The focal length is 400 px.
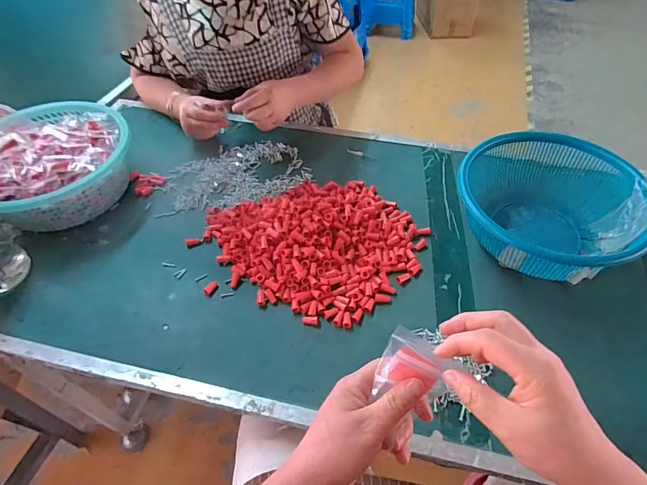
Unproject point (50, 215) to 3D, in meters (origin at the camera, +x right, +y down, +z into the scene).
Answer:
(-0.441, -0.044, 0.686)

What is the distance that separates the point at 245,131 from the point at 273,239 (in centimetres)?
35.5

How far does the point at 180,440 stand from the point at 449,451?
962 mm

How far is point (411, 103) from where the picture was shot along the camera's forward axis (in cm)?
234.8

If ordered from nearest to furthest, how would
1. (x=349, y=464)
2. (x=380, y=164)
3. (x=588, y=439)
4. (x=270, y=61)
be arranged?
(x=588, y=439) < (x=349, y=464) < (x=380, y=164) < (x=270, y=61)

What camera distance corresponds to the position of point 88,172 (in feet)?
2.254

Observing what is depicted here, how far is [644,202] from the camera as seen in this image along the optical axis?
22.93 inches

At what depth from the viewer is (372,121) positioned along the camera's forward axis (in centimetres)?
222.1

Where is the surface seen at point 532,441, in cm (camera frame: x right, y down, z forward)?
(13.9, 13.2, 26.1)

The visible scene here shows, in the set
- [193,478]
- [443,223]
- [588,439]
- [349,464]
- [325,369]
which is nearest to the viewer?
[588,439]

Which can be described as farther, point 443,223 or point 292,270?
point 443,223

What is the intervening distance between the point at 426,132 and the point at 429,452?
1876mm

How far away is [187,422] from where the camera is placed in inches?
47.43

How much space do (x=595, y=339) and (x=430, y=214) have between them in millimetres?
318

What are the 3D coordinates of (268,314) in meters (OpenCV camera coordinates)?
(-0.081, 0.107, 0.609)

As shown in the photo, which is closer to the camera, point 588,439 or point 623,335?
point 588,439

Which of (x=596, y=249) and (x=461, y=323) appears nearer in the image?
(x=461, y=323)

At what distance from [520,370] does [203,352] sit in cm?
43.6

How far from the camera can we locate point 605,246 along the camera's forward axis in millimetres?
633

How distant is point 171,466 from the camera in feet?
3.823

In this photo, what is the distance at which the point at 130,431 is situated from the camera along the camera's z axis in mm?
1184

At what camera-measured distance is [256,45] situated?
84.3 centimetres

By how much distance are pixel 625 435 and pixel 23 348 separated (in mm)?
804
